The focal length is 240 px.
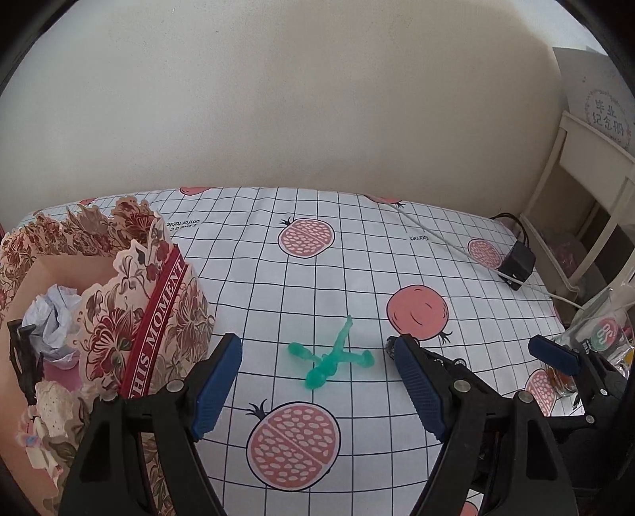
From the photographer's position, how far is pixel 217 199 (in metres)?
0.32

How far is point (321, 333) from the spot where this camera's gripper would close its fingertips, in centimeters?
6.9

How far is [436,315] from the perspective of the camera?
21.7 cm

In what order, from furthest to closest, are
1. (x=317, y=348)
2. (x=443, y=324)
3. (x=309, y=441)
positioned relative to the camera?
(x=443, y=324)
(x=317, y=348)
(x=309, y=441)

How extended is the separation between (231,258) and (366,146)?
27.5 cm

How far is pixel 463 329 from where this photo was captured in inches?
8.20

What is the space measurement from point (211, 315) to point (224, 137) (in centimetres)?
30.7

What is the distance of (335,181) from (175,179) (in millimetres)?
306

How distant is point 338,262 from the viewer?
0.25 meters

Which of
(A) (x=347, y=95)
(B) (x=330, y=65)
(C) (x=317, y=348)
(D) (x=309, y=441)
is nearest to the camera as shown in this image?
(D) (x=309, y=441)

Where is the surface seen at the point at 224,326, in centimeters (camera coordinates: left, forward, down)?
(7.8, 19.3, 4.5)

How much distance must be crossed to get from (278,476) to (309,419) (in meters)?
0.05

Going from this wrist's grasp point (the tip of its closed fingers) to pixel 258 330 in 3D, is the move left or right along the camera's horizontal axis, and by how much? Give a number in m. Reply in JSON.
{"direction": "left", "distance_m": 0.048}

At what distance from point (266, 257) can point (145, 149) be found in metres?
0.36

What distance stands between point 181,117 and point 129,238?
31.3 centimetres

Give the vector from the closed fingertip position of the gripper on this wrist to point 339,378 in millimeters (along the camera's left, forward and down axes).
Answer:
(-18, 43, 45)

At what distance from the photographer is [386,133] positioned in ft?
1.09

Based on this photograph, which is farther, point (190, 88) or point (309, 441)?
point (190, 88)

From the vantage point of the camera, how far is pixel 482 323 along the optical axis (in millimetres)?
213

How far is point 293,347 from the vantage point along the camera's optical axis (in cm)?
18.2

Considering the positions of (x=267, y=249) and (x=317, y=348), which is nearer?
(x=317, y=348)

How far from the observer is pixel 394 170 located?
1.238 feet

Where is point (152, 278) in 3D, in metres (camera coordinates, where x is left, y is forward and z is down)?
(0.082, 0.103, 0.003)

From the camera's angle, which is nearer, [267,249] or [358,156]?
[267,249]

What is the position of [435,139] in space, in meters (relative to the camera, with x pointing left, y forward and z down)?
(-0.198, 0.326, -0.222)

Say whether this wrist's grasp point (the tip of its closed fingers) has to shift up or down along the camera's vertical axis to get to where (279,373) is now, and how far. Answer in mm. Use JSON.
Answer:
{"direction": "down", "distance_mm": 41}

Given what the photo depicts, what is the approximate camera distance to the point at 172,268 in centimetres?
12.2
